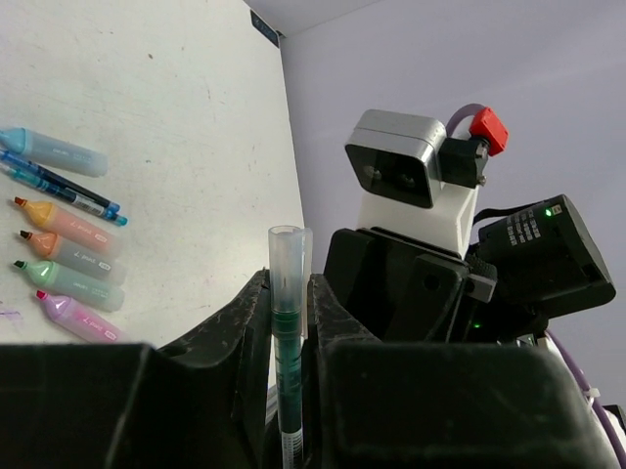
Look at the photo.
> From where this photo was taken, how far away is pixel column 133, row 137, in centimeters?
about 43.9 centimetres
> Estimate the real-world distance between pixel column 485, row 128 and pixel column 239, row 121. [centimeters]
about 53.8 centimetres
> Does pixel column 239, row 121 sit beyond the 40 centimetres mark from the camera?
yes
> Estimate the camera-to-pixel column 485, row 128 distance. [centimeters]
about 16.8 centimetres
